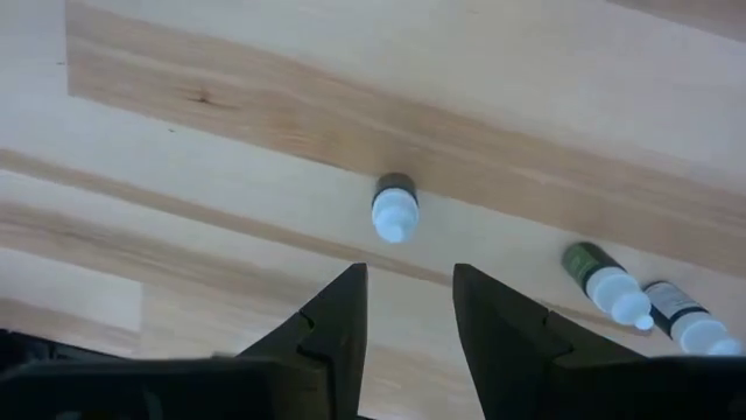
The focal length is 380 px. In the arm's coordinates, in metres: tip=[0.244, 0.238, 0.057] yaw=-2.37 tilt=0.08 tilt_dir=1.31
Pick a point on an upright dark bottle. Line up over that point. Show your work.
Upright dark bottle: at (395, 208)
Spot straight below the gripper: (408, 220)
Error right in the image ~ -0.006 m
Error up in the image ~ 0.004 m
Image right, in the arm's axes = (cos(yaw), sin(yaw)) = (cos(-2.37), sin(-2.37)) = (-0.717, -0.697)
Image up, in the arm's axes = (-sin(yaw), cos(yaw)) = (0.697, -0.717)
Move = error right * image right + error up * image up = -0.006 * (-0.717, -0.697) + 0.004 * (0.697, -0.717) = (0.007, 0.001) m
Goal = tip + move = (0.244, 0.238) + (0.007, 0.001) = (0.251, 0.239) m
Distance to move = sqrt(0.007**2 + 0.001**2) = 0.007 m
Lined up before moving (within 0.02 m)? 0.007 < 0.02, so yes
